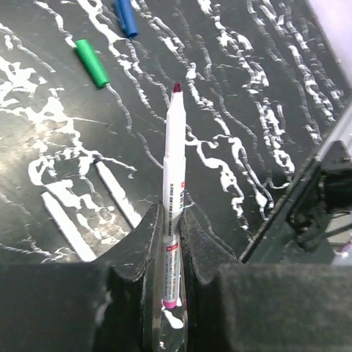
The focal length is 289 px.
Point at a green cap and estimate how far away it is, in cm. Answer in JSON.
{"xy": [91, 61], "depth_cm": 25.3}
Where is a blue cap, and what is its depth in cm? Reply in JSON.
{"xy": [127, 18], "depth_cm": 28.0}
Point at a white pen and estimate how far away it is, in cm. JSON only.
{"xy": [174, 169], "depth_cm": 12.8}
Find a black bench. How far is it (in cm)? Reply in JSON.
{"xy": [13, 140], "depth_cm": 22.0}
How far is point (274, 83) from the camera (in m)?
0.411
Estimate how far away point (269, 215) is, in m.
0.367
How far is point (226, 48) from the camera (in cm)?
36.6
